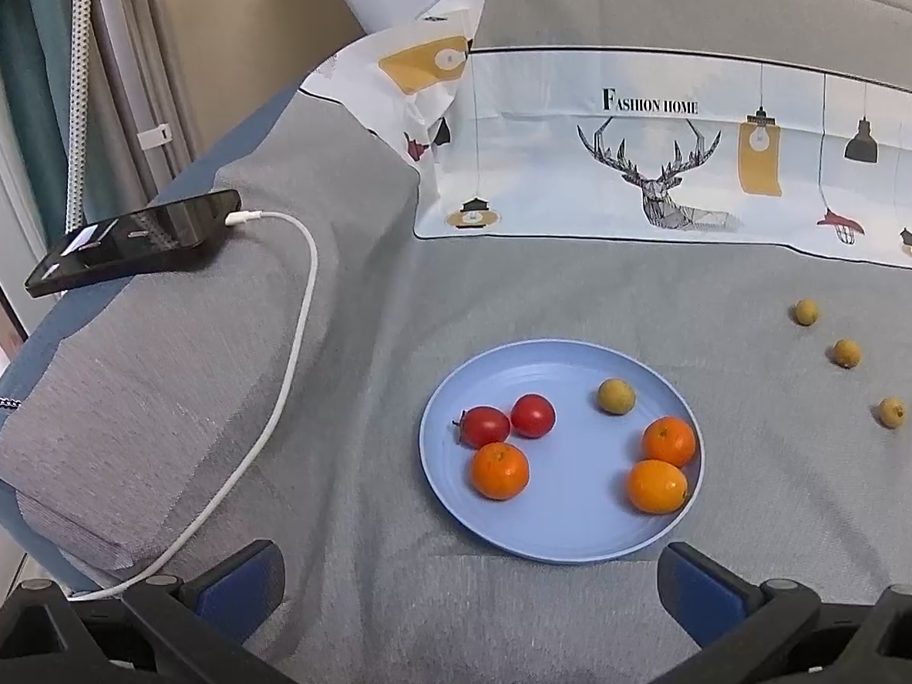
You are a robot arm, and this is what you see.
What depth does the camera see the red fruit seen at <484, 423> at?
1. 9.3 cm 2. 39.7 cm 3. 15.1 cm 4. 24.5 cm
2
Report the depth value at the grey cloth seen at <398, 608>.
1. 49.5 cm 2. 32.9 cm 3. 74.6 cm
2
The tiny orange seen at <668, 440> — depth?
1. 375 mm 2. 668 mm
1
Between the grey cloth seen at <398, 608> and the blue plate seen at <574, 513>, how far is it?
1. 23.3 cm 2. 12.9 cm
2
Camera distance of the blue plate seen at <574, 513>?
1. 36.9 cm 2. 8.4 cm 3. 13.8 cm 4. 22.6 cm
1
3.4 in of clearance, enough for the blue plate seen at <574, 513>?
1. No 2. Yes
1
